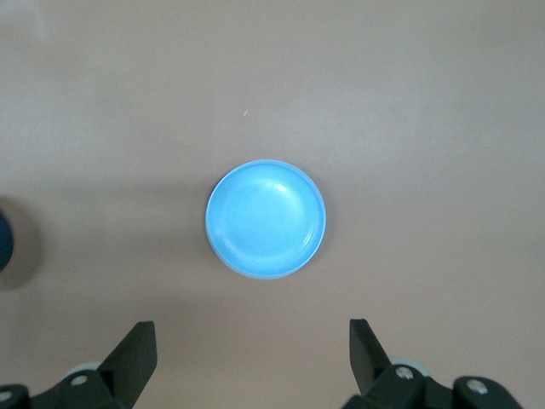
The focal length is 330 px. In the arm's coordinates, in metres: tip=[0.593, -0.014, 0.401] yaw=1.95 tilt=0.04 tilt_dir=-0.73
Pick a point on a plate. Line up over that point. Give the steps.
Plate: pixel (266, 210)
Going straight down, the gripper lands at: (273, 210)
Offset right in the picture: about -0.013 m
Offset up in the picture: about 0.000 m
Picture right, in the arm's axes = (cos(yaw), sin(yaw)) = (cos(1.95), sin(1.95)) = (-0.370, 0.929)
Picture up, in the arm's axes = (-sin(yaw), cos(yaw)) = (-0.929, -0.370)
Move = offset right * picture right + offset up * picture up = -0.013 * (-0.370, 0.929) + 0.000 * (-0.929, -0.370) = (0.005, -0.012) m
Goal = tip + move = (0.593, -0.014) + (0.005, -0.012) = (0.598, -0.026) m
Distance to move = sqrt(0.005^2 + (-0.012)^2) = 0.013 m
Lined up to begin with (within 0.02 m)? 0.013 < 0.02, so yes
